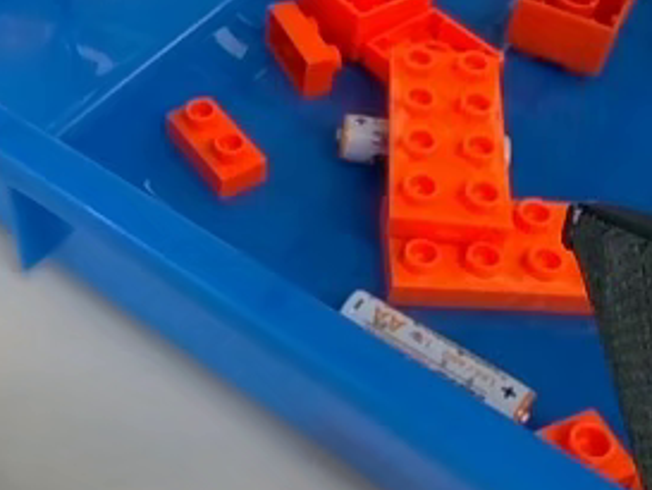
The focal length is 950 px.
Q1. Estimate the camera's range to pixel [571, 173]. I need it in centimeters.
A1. Maybe 27.8 cm.

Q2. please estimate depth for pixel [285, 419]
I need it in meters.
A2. 0.224 m, roughly.

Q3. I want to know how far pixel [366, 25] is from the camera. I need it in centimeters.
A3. Estimated at 28.2 cm.

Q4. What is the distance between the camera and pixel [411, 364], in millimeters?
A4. I'd estimate 173 mm.

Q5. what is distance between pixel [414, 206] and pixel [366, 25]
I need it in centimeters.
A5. ~7.0 cm

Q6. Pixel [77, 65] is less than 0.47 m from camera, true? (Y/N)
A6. Y

